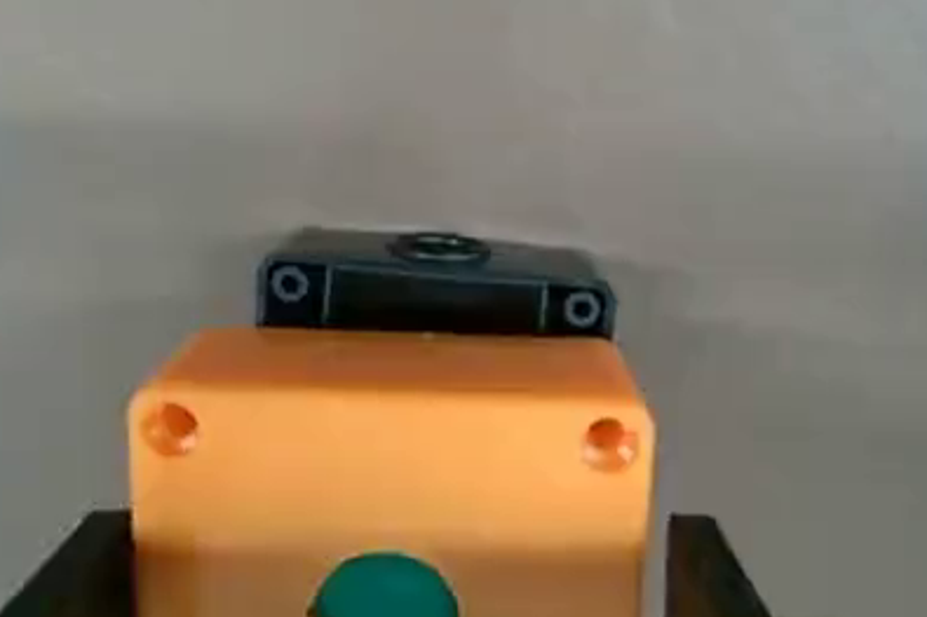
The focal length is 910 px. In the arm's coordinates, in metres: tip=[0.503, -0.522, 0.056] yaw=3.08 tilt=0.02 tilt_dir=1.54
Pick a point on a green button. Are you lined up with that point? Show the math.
Green button: at (383, 608)
Spot straight below the gripper: (408, 528)
Offset right in the picture ≈ -0.002 m
Offset up in the picture ≈ 0.001 m
Picture right, in the arm's axes = (cos(yaw), sin(yaw)) = (cos(3.08), sin(3.08)) = (-0.998, 0.062)
Picture up, in the arm's axes = (-sin(yaw), cos(yaw)) = (-0.062, -0.998)
Move = offset right × picture right + offset up × picture up = -0.002 × (-0.998, 0.062) + 0.001 × (-0.062, -0.998) = (0.002, -0.001) m
Target = tip + move = (0.503, -0.522) + (0.002, -0.001) = (0.505, -0.523) m
Distance to move = √(0.002² + (-0.001)²) = 0.002 m
Lined up (within 0.02 m)? 0.002 < 0.02, so yes
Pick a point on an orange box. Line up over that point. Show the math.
Orange box: at (294, 453)
Spot straight below the gripper: (408, 528)
Offset right in the picture ≈ -0.014 m
Offset up in the picture ≈ 0.023 m
Picture right, in the arm's axes = (cos(yaw), sin(yaw)) = (cos(3.08), sin(3.08)) = (-0.998, 0.062)
Picture up, in the arm's axes = (-sin(yaw), cos(yaw)) = (-0.062, -0.998)
Move = offset right × picture right + offset up × picture up = -0.014 × (-0.998, 0.062) + 0.023 × (-0.062, -0.998) = (0.013, -0.024) m
Target = tip + move = (0.503, -0.522) + (0.013, -0.024) = (0.516, -0.546) m
Distance to move = √(0.013² + (-0.024)²) = 0.027 m
Lined up already (within 0.02 m)? 0.027 ≥ 0.02, so no
